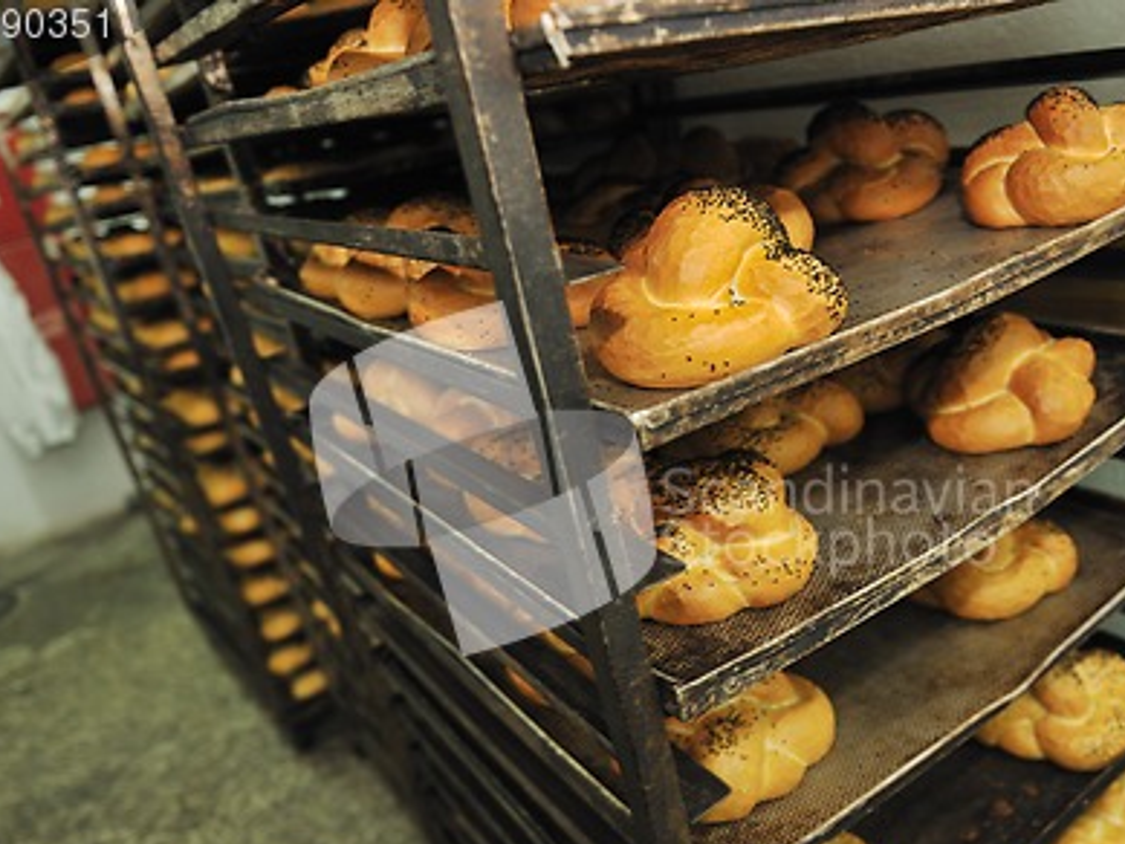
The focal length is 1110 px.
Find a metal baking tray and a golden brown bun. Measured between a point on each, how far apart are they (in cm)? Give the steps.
Metal baking tray: at (906, 296), depth ≈ 59.9 cm
Golden brown bun: at (712, 296), depth ≈ 53.4 cm
Difference across the image ≈ 10.8 cm
Depth difference = 59.9 - 53.4 = 6.5 cm
Straight-line distance = √(difference across the image² + depth difference²) = √(10.8² + 6.5²) = 12.6 cm
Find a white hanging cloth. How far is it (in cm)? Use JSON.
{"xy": [13, 359], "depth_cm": 224.6}
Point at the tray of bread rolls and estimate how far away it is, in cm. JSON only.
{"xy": [915, 518], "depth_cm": 67.9}
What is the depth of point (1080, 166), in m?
0.65
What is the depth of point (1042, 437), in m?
0.73
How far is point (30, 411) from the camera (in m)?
2.33
